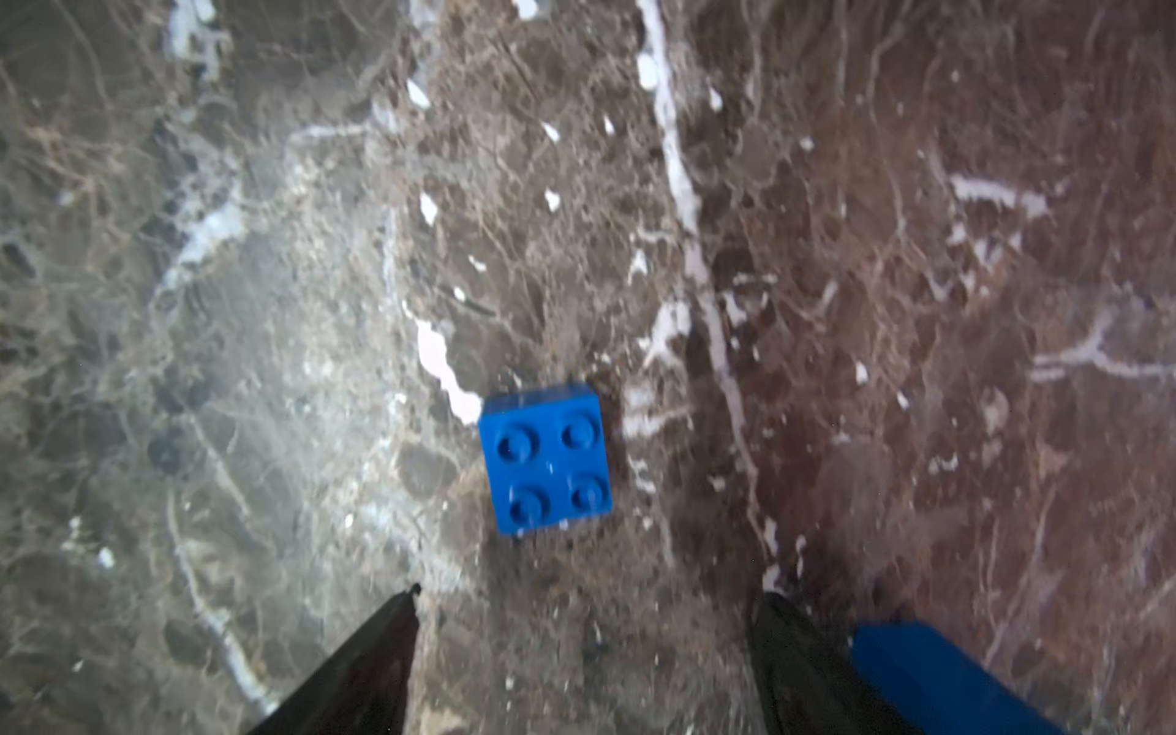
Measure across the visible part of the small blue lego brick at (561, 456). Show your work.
True size ≈ 3.1 cm
Endpoints: (487, 468), (605, 449)
Apparent size = √((605 - 487)² + (468 - 449)²) = 120 px
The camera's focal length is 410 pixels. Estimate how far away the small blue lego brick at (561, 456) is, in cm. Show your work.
Depth = focal length · true size / apparent size = 410 · 3.1 / 120 = 10.6 cm
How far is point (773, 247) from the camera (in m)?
0.128
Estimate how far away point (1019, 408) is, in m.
0.152
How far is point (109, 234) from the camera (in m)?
0.102
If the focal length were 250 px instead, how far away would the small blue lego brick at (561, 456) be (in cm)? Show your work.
Depth = focal length · true size / apparent size = 250 · 3.1 / 120 = 6.5 cm
